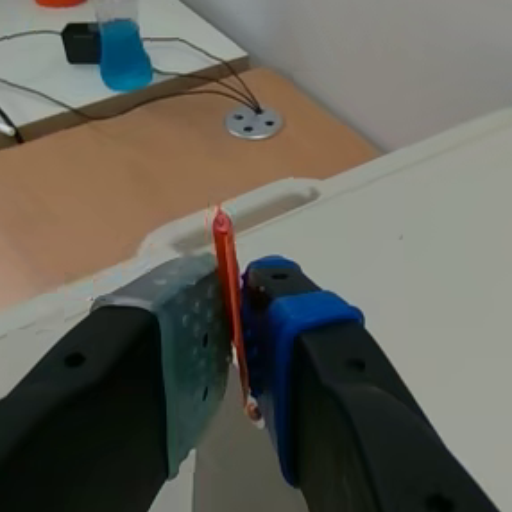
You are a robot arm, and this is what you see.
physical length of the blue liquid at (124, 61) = 0.09 metres
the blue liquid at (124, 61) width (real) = 0.06 metres
